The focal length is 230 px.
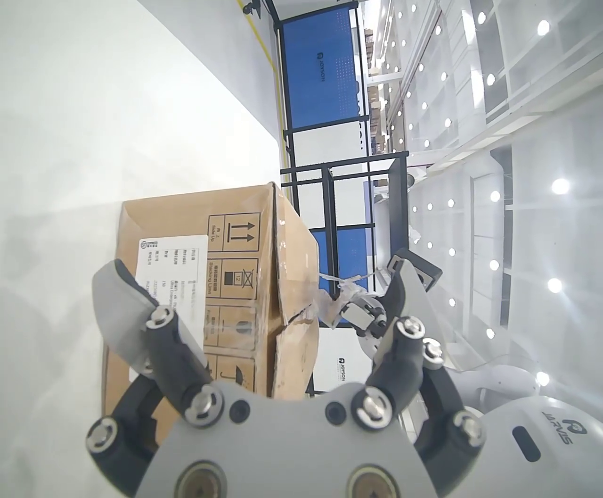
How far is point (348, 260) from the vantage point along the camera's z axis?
3.105 meters

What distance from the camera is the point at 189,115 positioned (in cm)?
32.1

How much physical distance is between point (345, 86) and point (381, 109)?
2637mm

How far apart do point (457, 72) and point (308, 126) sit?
304.8 centimetres

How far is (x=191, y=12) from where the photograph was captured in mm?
1282

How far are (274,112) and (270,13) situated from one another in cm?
127.8

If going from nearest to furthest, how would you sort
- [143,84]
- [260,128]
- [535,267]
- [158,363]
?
[158,363]
[143,84]
[260,128]
[535,267]

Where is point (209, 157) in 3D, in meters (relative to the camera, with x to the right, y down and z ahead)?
(-0.129, -0.157, 0.366)

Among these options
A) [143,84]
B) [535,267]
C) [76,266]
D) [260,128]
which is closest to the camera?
[76,266]

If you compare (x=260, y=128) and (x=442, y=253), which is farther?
(x=442, y=253)

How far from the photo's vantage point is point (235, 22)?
1.838 metres

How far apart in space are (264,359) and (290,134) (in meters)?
3.439

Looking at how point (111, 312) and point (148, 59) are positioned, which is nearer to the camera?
point (111, 312)

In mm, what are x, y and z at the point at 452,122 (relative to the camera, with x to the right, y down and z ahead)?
(2999, -2381, 3942)

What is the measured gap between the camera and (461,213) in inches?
166.91

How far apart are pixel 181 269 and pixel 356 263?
3079 millimetres

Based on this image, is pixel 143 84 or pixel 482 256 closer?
pixel 143 84

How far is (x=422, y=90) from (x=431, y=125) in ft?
2.588

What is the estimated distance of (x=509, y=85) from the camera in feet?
9.463

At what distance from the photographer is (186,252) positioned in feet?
0.612

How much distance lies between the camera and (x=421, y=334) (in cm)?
7.6

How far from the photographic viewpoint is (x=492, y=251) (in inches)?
146.12

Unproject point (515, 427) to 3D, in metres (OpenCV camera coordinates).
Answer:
(0.400, 0.307, 0.350)
